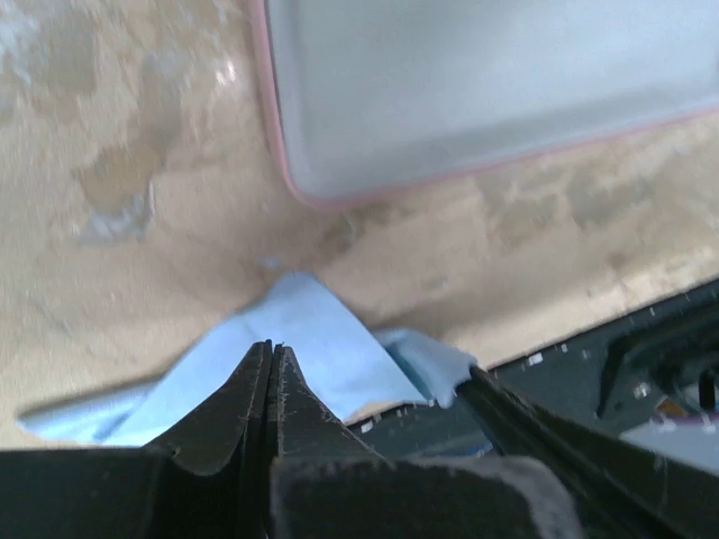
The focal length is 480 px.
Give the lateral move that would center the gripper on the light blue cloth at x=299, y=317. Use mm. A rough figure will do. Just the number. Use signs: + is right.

+8

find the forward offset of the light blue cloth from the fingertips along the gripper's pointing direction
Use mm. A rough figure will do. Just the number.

21

